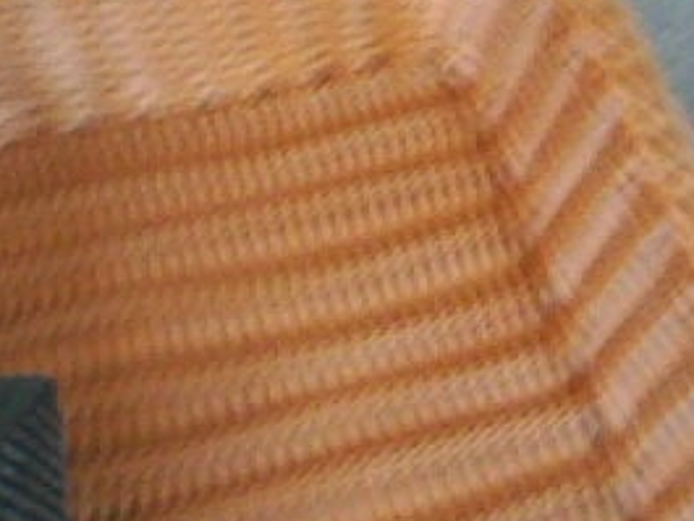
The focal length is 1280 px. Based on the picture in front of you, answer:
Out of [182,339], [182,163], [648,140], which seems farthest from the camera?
[182,163]

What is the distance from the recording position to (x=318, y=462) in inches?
13.89

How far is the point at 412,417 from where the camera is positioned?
359 mm

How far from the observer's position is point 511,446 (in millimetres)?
354

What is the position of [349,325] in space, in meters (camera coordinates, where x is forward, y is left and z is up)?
(0.374, -0.001, -0.019)

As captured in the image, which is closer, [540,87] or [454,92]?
[540,87]

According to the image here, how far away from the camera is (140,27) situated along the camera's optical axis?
1.346 ft

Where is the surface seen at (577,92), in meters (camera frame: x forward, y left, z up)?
(0.371, -0.068, 0.049)

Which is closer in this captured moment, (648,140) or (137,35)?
(648,140)

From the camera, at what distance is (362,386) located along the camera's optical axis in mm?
364

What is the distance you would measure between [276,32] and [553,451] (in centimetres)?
16.3

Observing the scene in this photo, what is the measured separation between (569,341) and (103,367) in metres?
0.13

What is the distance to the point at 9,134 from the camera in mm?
421

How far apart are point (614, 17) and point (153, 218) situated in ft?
0.50

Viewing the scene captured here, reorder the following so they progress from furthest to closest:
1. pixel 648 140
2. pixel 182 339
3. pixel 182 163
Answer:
pixel 182 163 → pixel 182 339 → pixel 648 140

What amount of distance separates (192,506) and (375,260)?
0.09m

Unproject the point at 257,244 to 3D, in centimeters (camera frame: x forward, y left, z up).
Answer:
(39.2, 2.7, 0.5)

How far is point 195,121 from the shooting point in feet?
1.38

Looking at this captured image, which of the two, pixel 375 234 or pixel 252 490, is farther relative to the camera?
pixel 375 234

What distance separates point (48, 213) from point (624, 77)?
7.11 inches

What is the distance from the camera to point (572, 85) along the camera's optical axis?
1.226 feet

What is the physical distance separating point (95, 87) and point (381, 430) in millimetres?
150

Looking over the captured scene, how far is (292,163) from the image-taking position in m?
0.41
